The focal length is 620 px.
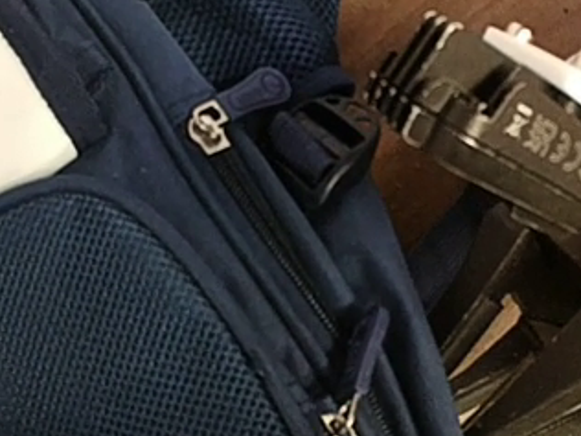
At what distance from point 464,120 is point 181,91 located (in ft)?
0.331

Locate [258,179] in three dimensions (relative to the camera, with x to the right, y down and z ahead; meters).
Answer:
(-0.009, -0.011, 0.180)

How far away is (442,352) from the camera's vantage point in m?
0.182

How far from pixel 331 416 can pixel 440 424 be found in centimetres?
3.7

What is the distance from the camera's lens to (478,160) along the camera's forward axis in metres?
0.111

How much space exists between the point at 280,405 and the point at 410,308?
5.3 cm

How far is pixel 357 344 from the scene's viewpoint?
159 millimetres

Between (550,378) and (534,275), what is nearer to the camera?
(550,378)

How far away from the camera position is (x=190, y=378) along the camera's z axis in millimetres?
135

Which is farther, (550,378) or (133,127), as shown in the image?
(133,127)

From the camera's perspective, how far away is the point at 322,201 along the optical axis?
0.180 meters

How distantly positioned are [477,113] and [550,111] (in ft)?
0.053

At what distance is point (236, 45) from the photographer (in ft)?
0.686

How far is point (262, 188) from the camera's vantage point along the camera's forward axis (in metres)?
0.179

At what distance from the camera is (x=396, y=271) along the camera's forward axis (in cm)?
17.6

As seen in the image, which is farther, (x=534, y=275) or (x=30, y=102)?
(x=534, y=275)

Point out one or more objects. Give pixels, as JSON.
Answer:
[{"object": "dark mesh panel", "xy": [28, 392]}]

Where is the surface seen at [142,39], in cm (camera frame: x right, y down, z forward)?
(-4.6, -5.6, 18.6)
